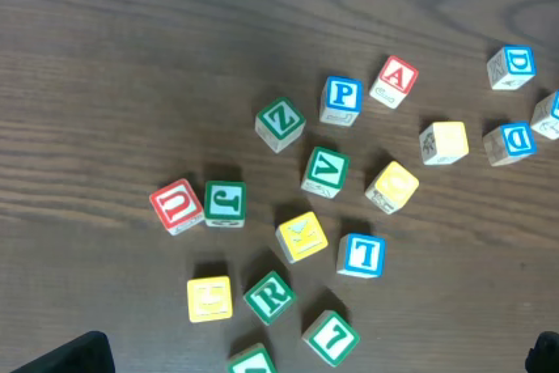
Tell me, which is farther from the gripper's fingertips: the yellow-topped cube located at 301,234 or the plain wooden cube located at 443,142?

the plain wooden cube

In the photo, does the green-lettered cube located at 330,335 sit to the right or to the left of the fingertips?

right

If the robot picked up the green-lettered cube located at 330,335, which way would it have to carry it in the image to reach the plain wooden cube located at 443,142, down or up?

up

